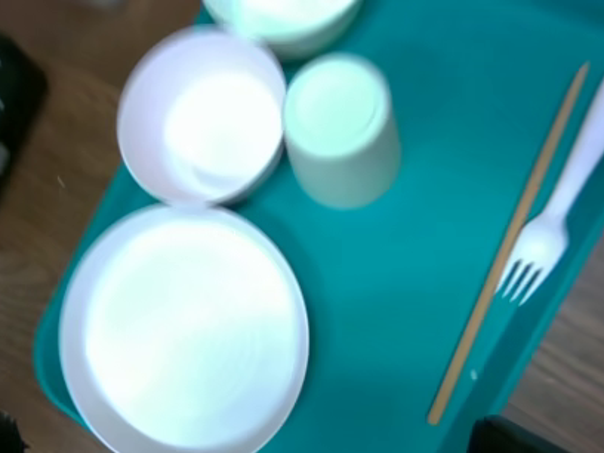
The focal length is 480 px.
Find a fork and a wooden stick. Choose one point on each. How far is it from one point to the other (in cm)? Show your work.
Fork: pixel (573, 178), depth ≈ 28.5 cm
Wooden stick: pixel (509, 245), depth ≈ 29.5 cm
Gap across the image ≈ 5.1 cm
Depth gap = 29.5 - 28.5 = 1.0 cm
Distance = √(gap across the image² + depth gap²) = √(5.1² + 1.0²) = 5.2 cm
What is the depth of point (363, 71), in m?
0.246
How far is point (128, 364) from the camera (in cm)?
35.9
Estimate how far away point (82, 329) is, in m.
0.362
